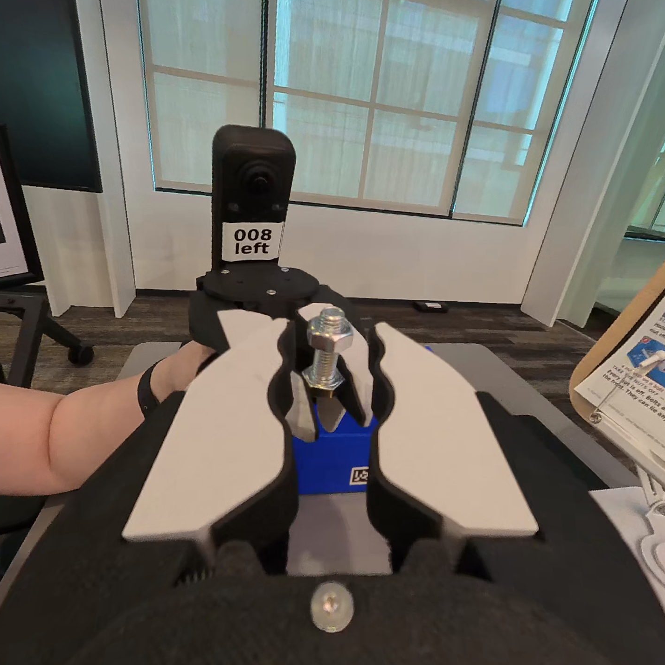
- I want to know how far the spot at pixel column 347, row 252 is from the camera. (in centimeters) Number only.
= 304.0
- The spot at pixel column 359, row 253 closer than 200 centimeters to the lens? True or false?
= false
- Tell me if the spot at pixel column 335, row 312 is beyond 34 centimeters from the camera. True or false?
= false
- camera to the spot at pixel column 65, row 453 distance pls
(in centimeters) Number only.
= 36.7
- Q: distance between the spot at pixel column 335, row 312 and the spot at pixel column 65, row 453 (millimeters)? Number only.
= 366
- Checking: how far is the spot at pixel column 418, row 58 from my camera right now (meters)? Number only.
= 2.657
